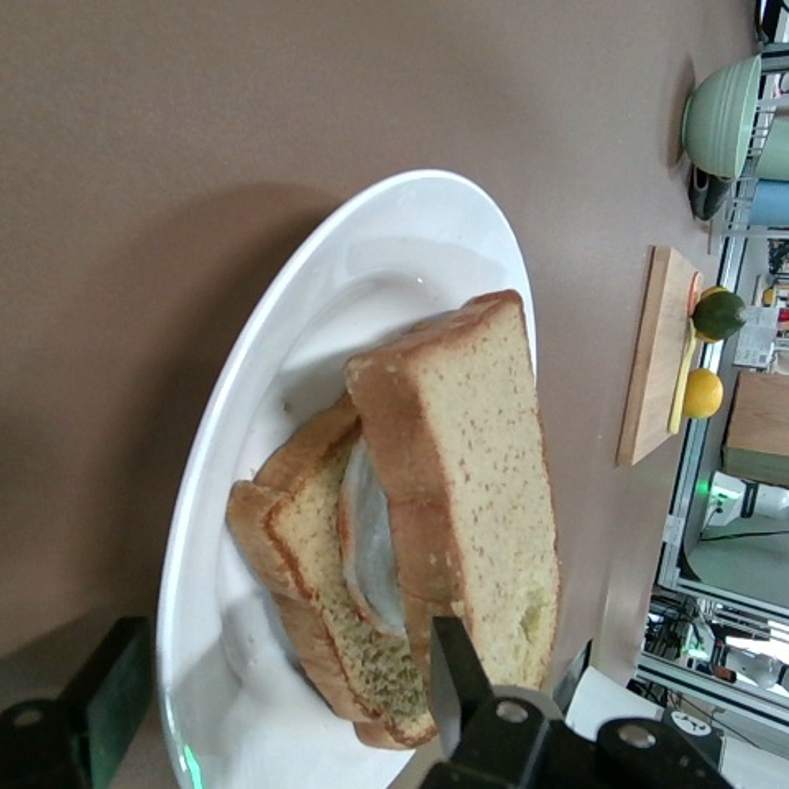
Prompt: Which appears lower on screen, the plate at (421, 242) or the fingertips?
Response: The fingertips

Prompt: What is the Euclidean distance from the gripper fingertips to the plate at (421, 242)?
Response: 12.8 cm

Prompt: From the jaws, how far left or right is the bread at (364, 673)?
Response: 2.1 cm right

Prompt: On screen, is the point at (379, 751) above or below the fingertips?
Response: Below

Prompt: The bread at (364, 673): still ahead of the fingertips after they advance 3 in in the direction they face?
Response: No

